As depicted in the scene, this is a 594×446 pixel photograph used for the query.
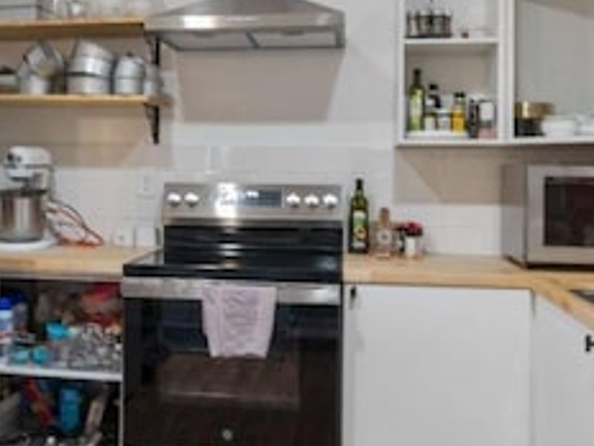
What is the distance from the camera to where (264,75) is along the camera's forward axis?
2848 millimetres

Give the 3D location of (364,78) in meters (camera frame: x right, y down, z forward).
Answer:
(0.26, -0.58, 2.83)

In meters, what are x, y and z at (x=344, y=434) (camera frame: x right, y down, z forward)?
(0.14, 0.67, 2.35)

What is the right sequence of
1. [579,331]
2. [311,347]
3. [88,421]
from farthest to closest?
[88,421] → [311,347] → [579,331]

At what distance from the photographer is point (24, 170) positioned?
2.63 metres

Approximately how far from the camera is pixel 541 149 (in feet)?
8.94

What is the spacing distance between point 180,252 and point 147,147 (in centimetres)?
55

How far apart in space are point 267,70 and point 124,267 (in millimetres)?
1032

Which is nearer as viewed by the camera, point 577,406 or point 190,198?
point 577,406

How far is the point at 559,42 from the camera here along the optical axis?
107 inches

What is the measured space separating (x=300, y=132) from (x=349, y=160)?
0.73ft

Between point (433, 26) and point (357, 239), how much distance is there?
0.83 meters

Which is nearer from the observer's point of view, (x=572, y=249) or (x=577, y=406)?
(x=577, y=406)

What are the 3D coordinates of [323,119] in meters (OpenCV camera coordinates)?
(0.10, -0.42, 2.85)

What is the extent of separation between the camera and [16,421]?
8.98ft

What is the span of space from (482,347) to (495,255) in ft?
2.03

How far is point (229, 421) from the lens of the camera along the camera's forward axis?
2.32 m

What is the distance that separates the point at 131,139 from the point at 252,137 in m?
0.51

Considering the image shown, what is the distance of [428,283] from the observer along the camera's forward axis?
2.29 m

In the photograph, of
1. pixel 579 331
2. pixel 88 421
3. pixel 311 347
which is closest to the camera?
pixel 579 331

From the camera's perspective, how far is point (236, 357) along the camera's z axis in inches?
90.4

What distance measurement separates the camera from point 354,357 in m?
2.33

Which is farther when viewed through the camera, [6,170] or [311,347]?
[6,170]
